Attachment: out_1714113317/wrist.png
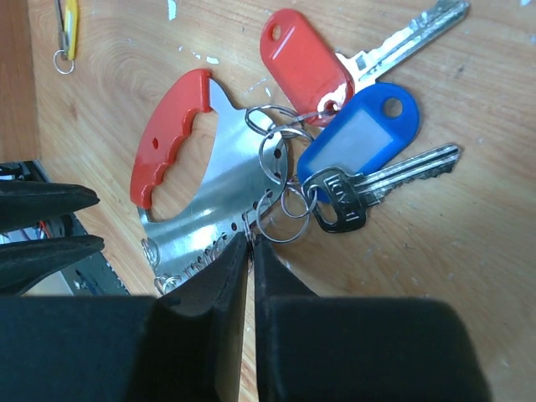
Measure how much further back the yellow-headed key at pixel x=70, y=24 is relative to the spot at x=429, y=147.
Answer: Depth difference is 150 mm.
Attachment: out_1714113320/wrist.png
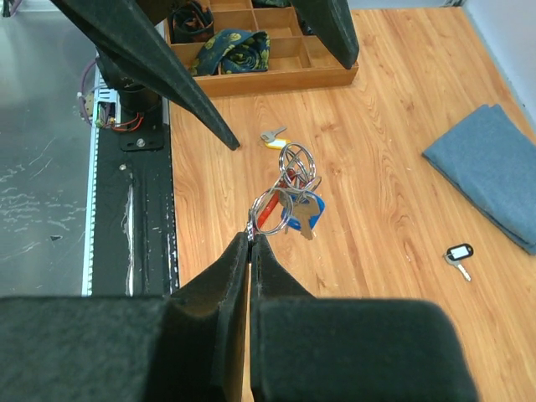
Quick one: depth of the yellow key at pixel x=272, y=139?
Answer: I'd estimate 576 mm.
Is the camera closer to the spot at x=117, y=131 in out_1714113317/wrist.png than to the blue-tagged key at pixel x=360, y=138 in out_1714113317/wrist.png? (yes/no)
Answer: No
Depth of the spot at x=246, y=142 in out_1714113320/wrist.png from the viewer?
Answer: 573 mm or so.
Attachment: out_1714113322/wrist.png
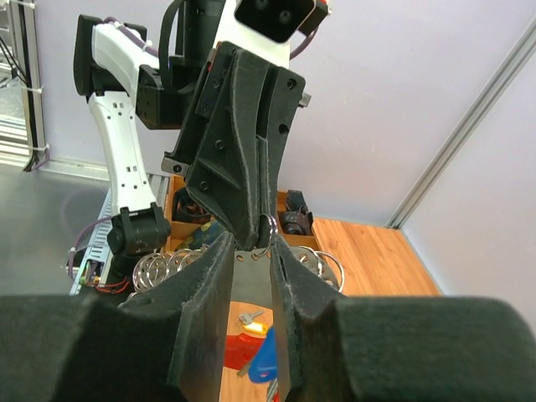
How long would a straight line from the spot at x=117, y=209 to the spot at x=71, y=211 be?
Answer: Roughly 248 mm in a straight line.
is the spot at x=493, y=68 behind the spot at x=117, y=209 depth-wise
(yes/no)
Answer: Yes
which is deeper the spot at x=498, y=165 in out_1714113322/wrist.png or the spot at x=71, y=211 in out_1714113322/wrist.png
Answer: That would be the spot at x=498, y=165 in out_1714113322/wrist.png.
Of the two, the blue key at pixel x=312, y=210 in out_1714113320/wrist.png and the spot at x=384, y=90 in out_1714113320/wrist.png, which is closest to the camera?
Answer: The blue key at pixel x=312, y=210 in out_1714113320/wrist.png is closer.
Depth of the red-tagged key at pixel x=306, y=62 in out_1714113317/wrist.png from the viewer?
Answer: Roughly 115 mm.
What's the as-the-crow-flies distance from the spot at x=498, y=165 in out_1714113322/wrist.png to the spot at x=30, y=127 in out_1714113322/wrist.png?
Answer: Around 1078 mm.
